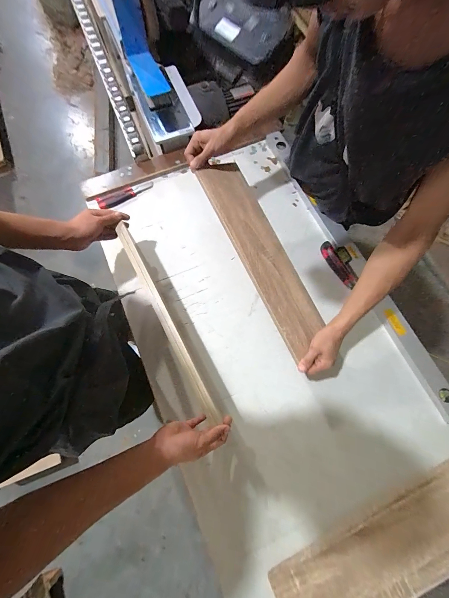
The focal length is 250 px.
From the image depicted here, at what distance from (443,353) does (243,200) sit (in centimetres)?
169.2

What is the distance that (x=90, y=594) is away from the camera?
1.104m

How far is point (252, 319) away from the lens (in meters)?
0.694

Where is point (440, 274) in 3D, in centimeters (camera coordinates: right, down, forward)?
(145.8, -16.7, 174.0)

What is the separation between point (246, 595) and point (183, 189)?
1.028 metres

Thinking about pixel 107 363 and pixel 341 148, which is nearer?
pixel 107 363

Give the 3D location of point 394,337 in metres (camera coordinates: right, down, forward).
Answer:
(0.462, 0.106, 0.694)

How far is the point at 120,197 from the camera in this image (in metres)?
0.810

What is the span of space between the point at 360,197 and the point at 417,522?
0.745 meters

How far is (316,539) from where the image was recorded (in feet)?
1.708

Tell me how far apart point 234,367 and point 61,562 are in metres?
1.487

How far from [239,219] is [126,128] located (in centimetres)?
52.9

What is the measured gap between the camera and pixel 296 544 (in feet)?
1.716

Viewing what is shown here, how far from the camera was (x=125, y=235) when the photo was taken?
0.619 meters

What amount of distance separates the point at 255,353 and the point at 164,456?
0.324 metres

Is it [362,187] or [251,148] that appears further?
[251,148]

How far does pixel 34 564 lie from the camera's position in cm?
31.3

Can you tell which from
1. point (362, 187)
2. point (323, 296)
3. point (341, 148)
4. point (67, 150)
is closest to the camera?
point (341, 148)

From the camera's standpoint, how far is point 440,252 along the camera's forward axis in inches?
71.10

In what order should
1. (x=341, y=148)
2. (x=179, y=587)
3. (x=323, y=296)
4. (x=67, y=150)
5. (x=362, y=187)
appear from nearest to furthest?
(x=341, y=148), (x=362, y=187), (x=323, y=296), (x=179, y=587), (x=67, y=150)

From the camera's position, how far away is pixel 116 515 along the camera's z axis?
124.8cm

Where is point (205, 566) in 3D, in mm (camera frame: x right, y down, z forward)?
(-92, 1253, 1139)
